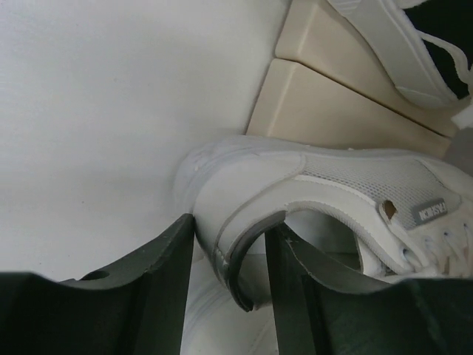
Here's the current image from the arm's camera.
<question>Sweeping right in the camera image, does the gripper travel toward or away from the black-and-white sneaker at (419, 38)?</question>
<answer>Toward</answer>
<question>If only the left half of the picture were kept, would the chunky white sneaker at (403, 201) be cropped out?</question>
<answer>Yes</answer>
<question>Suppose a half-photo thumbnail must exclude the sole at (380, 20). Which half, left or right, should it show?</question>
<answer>Left</answer>
